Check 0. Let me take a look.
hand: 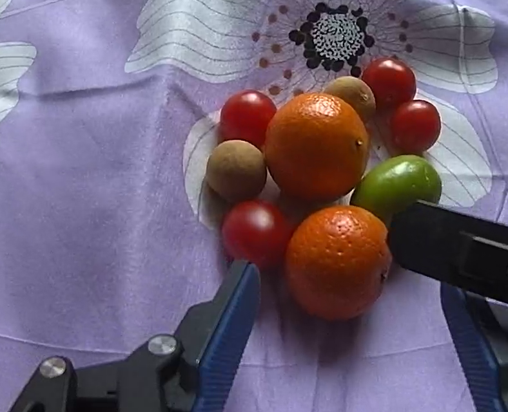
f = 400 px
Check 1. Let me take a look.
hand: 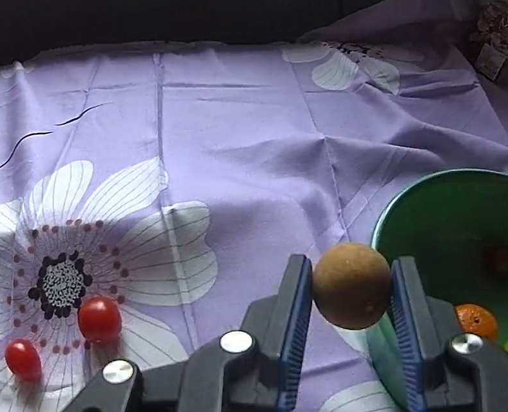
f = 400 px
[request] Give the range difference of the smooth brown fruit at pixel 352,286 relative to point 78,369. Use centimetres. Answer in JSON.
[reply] {"value_cm": -12.5}
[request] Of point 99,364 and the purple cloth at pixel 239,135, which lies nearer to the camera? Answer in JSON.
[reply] {"value": "point 99,364"}
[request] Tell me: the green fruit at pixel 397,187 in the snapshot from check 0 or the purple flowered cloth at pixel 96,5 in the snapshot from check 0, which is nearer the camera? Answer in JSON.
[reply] {"value": "green fruit"}
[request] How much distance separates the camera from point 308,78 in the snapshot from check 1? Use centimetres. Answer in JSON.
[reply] {"value_cm": 46.1}
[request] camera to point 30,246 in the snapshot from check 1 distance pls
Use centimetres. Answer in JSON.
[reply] {"value_cm": 26.1}
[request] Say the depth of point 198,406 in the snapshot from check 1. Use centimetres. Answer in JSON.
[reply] {"value_cm": 6.7}
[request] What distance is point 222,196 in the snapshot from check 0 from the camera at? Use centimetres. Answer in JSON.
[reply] {"value_cm": 15.9}
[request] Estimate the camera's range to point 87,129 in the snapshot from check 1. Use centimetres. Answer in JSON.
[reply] {"value_cm": 38.0}
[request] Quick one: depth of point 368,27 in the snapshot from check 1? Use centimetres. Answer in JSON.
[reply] {"value_cm": 53.3}
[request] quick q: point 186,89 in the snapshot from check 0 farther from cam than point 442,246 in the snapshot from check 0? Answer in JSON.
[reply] {"value": true}
